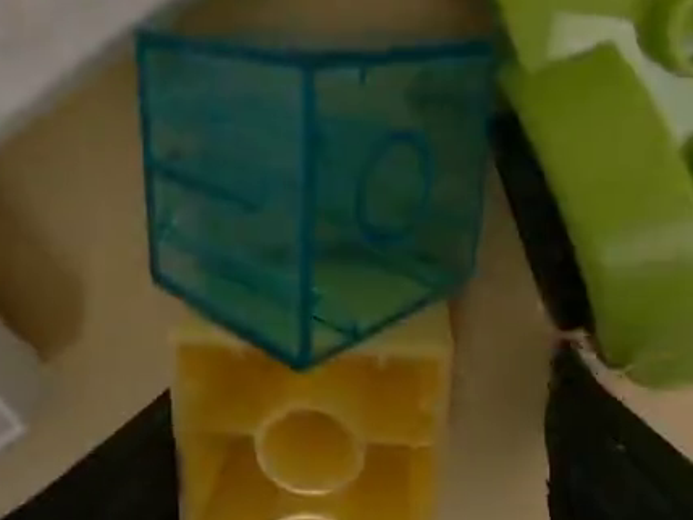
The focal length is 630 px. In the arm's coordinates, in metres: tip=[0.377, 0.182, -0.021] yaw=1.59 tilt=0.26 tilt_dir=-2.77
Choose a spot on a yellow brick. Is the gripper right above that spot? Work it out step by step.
Yellow brick: pixel (312, 457)
Going straight down, the gripper lands at: (380, 403)
Offset right in the image ≈ -0.006 m
Offset up in the image ≈ 0.005 m, after correcting for the viewing angle (in raw pixels, the point is below the landing spot)
Image right, in the arm's axes = (cos(yaw), sin(yaw)) = (cos(1.59), sin(1.59)) = (-0.019, 1.000)
Image up, in the arm's axes = (-sin(yaw), cos(yaw)) = (-1.000, -0.019)
Move = offset right × image right + offset up × image up = -0.006 × (-0.019, 1.000) + 0.005 × (-1.000, -0.019) = (-0.005, -0.006) m
Target = tip + move = (0.377, 0.182) + (-0.005, -0.006) = (0.372, 0.176) m
Length of the move = √((-0.005)² + (-0.006)²) = 0.008 m
Lined up (within 0.02 m)? 0.008 < 0.02, so yes
